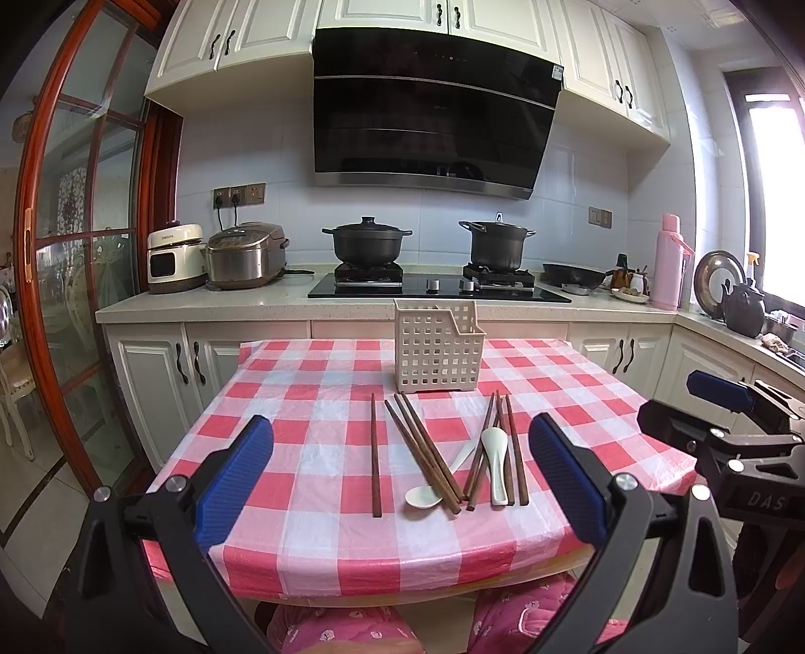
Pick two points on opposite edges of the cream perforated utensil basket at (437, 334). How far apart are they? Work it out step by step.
True span ≈ 14.6 cm
Opposite edges: (395, 345), (483, 345)
Apparent span = 483 - 395 = 88 px
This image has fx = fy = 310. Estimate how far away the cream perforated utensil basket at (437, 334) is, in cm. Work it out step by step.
Distance = focal length · true span / apparent span = 310 · 14.6 / 88 = 51.4 cm
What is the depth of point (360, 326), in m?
0.761
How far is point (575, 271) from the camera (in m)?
1.166
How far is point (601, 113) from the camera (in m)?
0.881
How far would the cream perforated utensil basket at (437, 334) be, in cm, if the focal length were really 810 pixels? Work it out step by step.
Distance = focal length · true span / apparent span = 810 · 14.6 / 88 = 134.4 cm
